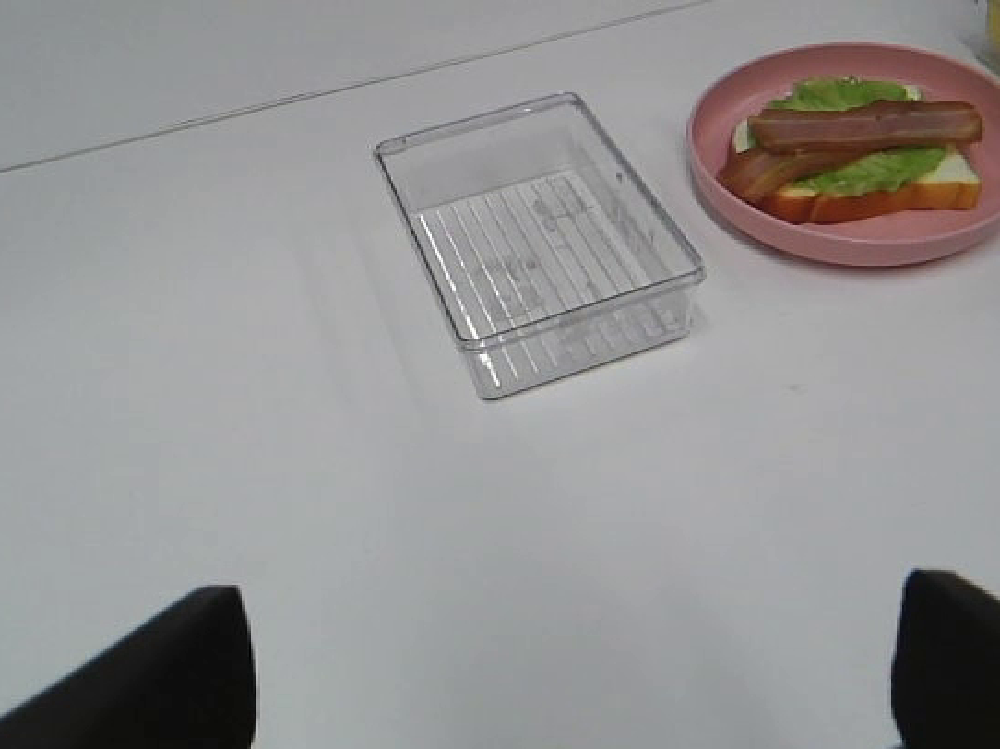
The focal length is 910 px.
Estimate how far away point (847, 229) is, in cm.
54.5
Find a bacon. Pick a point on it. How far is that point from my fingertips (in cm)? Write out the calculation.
Where the fingertips would meet: pixel (567, 641), depth ≈ 12.1 cm
Bacon: pixel (880, 124), depth ≈ 55.1 cm
Forward = object depth − fingertip depth = 55.1 − 12.1 = 43.0 cm
Right of the fingertips ≈ 18.8 cm
Down from the fingertips ≈ -19.9 cm
Total distance = √(forward² + right² + down²) = √(43.0² + 18.8² + (-19.9)²) = 51.0 cm
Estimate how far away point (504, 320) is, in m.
0.517
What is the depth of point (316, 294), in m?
0.540
